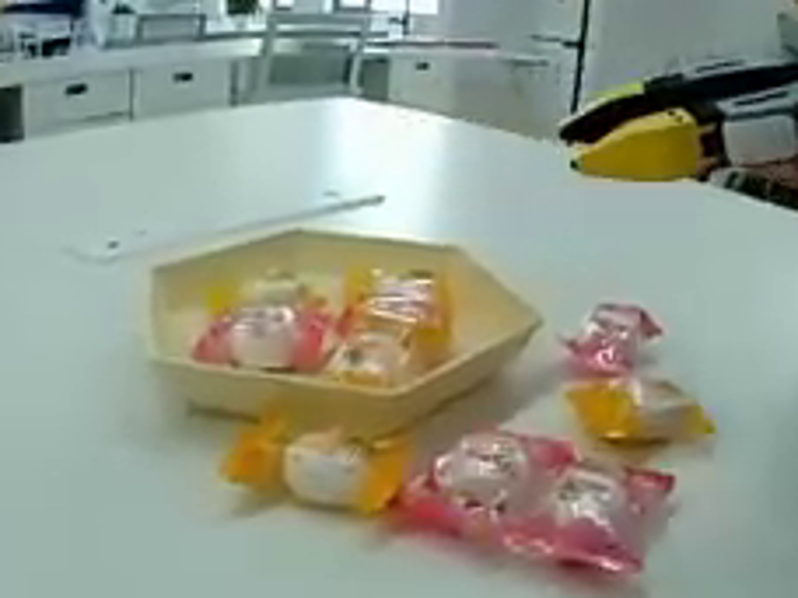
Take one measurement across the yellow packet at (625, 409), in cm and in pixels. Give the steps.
Physical span ≈ 6.3 cm
Endpoints: (572, 409), (701, 409)
Span in pixels = 701 - 572 = 129 px
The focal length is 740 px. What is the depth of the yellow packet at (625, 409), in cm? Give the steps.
Depth = focal length · physical span / span in pixels = 740 · 6.3 / 129 = 36.1 cm
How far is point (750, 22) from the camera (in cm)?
438.3
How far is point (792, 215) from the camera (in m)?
0.835
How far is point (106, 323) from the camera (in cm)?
39.3
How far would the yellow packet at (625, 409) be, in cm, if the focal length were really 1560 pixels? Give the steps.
Depth = focal length · physical span / span in pixels = 1560 · 6.3 / 129 = 76.2 cm
